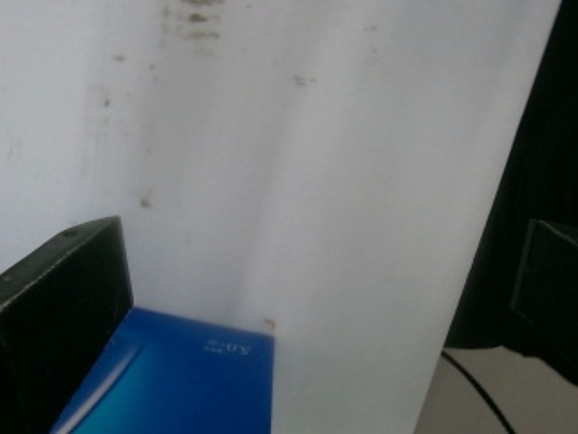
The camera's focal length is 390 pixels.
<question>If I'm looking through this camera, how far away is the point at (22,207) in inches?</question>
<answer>11.3</answer>
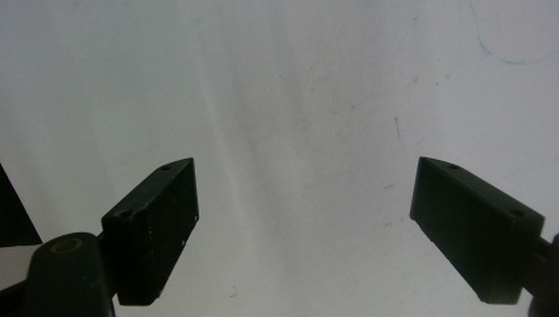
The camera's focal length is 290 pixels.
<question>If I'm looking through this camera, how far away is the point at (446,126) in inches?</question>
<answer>7.3</answer>
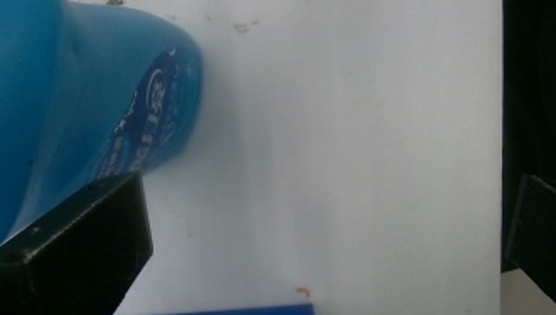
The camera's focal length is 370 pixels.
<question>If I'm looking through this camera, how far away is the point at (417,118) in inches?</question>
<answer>9.3</answer>
